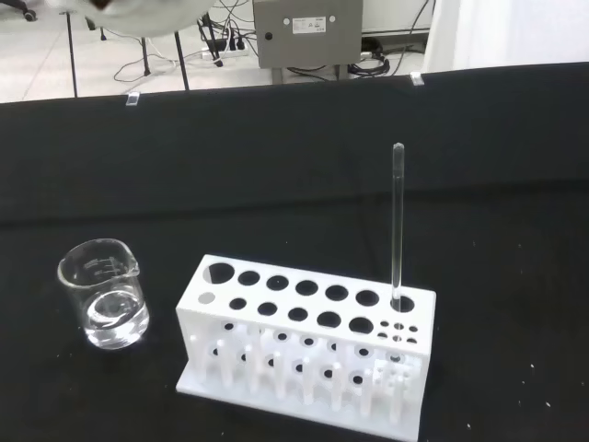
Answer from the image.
Prompt: How far back from the lens is the spot at (118, 122) in mm?
Response: About 930 mm.

Prompt: How far away from the viewer does the spot at (472, 422) sit in mm?
Response: About 514 mm.

Prompt: Camera distance of the rack at (304, 354) in mm?
Response: About 537 mm.

